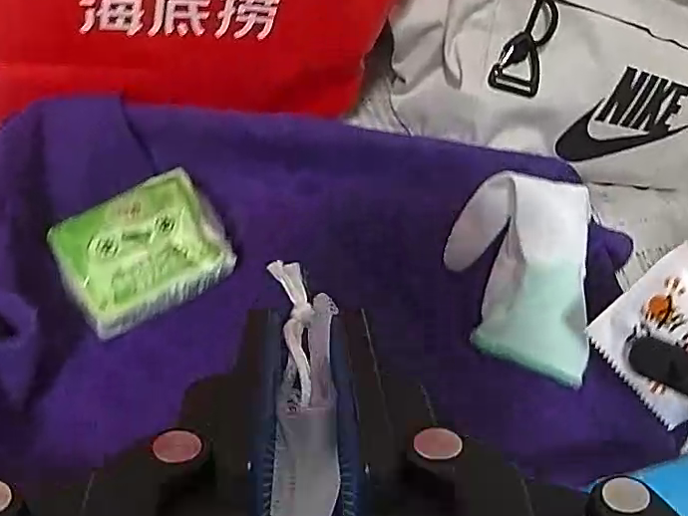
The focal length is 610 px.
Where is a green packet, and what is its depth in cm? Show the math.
Pixel: (153, 245)
Opposite edges: (115, 197), (169, 308)
Span in pixels = √((169 - 115)² + (308 - 197)²) = 123 px
Physical span ≈ 5.7 cm
Distance = focal length × physical span / span in pixels = 610 × 5.7 / 123 = 28.3 cm
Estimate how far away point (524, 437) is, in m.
0.27
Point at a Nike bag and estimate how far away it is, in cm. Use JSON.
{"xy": [551, 25], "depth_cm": 33.0}
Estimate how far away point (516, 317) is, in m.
0.30
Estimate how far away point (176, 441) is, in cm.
8.0
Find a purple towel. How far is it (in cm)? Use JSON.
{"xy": [341, 200], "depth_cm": 34.5}
